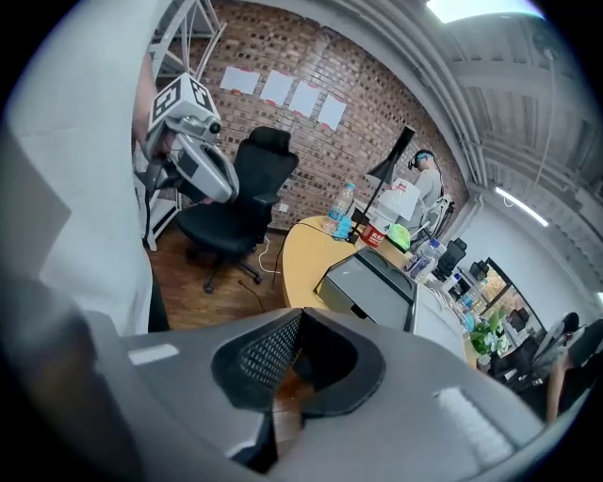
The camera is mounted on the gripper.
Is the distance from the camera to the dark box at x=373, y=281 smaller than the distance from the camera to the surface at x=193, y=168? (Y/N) N
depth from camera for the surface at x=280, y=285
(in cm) Close to 118.0 centimeters.
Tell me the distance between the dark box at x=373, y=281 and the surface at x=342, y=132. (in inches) Roughly 60.2 inches.
